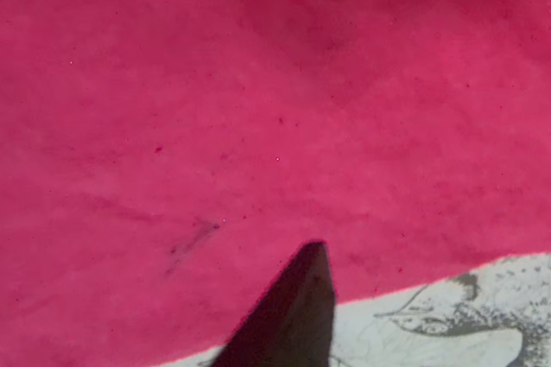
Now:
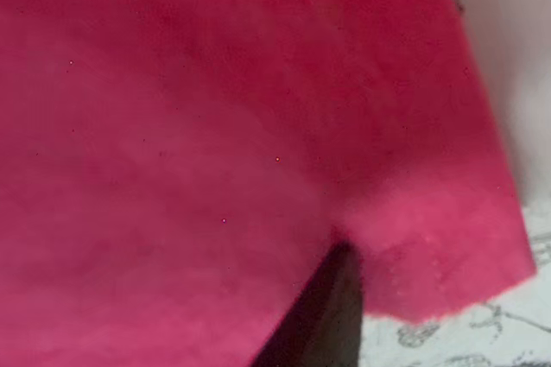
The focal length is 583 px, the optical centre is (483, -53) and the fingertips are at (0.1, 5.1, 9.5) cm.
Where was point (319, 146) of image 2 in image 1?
out of view
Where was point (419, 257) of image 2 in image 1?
out of view
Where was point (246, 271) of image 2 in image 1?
[492, 184]
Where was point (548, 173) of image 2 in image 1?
out of view
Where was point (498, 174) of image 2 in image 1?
out of view
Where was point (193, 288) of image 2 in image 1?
[457, 188]
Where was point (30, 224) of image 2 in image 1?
[385, 117]
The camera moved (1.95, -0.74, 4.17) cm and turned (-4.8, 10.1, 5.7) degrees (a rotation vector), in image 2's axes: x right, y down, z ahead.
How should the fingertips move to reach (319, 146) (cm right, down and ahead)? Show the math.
Match in image 1: out of view, so can't triangulate
Depth ≈ 8.1 cm
Right of the camera ≈ -2.3 cm
Down from the camera ≈ 2.6 cm
Offset = (right, down, depth) - fingertips = (-2.3, 2.6, 8.1) - (0.1, 5.1, 9.5) = (-2.4, -2.5, -1.4) cm
Between the fingers? no
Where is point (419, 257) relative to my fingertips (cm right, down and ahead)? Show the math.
Match in image 1: out of view, so can't triangulate
Depth ≈ 9.8 cm
Right of the camera ≈ -1.1 cm
Down from the camera ≈ 4.9 cm
Offset = (right, down, depth) - fingertips = (-1.1, 4.9, 9.8) - (0.1, 5.1, 9.5) = (-1.2, -0.2, 0.3) cm
Between the fingers? yes
